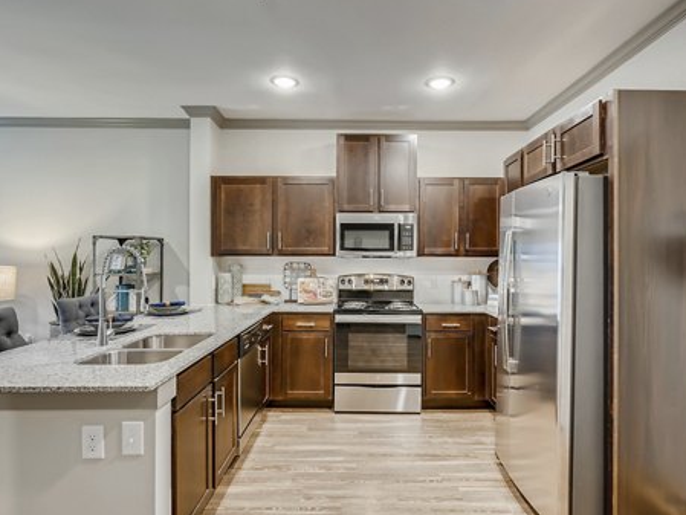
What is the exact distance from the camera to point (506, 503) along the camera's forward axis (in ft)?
8.08

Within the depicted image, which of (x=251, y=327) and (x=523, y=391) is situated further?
(x=251, y=327)

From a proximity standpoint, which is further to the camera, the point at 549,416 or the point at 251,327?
the point at 251,327

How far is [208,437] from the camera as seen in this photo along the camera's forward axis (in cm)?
235

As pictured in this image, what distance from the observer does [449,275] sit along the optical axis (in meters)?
4.55

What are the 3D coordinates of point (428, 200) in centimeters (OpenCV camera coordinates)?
(84, -55, 422)

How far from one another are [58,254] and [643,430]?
520 cm

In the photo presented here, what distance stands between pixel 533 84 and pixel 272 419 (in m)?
3.54

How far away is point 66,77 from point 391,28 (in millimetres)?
2639

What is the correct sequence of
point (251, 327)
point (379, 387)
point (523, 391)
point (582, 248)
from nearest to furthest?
1. point (582, 248)
2. point (523, 391)
3. point (251, 327)
4. point (379, 387)

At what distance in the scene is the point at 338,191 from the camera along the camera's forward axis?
417 centimetres

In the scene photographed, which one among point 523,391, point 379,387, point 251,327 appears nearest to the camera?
point 523,391

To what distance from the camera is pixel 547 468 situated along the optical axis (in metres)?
2.16

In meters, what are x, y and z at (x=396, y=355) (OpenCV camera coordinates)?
(0.49, 0.88, 3.87)

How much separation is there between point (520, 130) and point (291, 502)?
13.2 ft

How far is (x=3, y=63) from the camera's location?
3296mm

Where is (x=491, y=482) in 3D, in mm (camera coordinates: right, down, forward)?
(942, 1423, 2696)

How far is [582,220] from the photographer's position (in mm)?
2072

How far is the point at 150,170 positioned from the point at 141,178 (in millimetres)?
127

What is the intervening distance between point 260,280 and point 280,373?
3.60 ft

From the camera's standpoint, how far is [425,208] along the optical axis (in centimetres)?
422

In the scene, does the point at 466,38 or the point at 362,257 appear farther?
the point at 362,257

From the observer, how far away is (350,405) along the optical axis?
388cm
